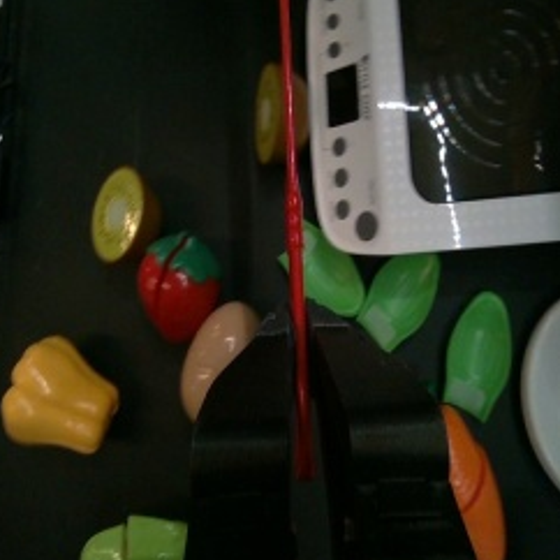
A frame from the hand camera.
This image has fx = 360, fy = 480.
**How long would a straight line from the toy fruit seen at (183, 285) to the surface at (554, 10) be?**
Roughly 24.6 centimeters.

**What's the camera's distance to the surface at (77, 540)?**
Roughly 23.7 centimeters.

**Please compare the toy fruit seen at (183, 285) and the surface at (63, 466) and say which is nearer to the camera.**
The toy fruit seen at (183, 285).

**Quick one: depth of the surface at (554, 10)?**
Roughly 20.9 centimeters.

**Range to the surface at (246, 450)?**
Roughly 7.1 centimeters.

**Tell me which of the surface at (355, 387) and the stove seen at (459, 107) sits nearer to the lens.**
The surface at (355, 387).

